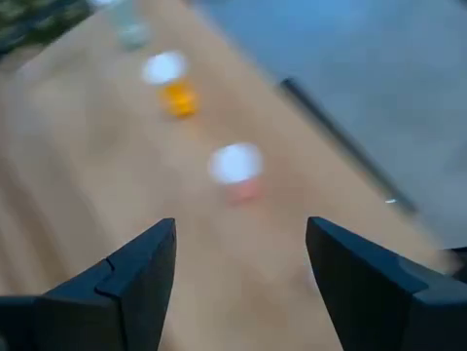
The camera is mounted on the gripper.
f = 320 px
How far forward of the tool tip is the pink bottle at pixel 237,168, along the tool axis? Reply in plain English. -> The approach-axis offset between the TCP and the pink bottle at pixel 237,168 is 9.4 cm.
